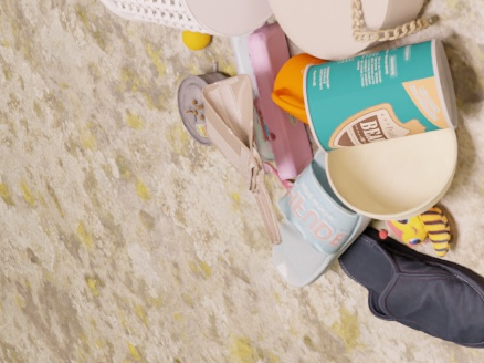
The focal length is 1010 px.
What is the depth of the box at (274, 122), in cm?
133.9
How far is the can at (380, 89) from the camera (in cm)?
109.4
